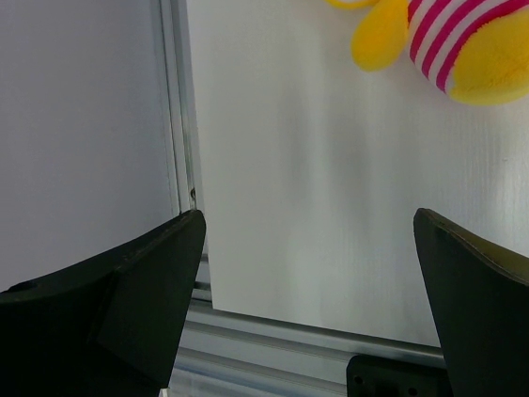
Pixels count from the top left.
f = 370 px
Query: So is the yellow toy near (491, 18) left of the fingers, or right of them? Tell me briefly.
Result: Looks like right.
Query: What distance along the pointing axis separates the jaws from the yellow toy near (491, 18) in meters? Tell me briefly.
Result: That'd be 0.073 m.
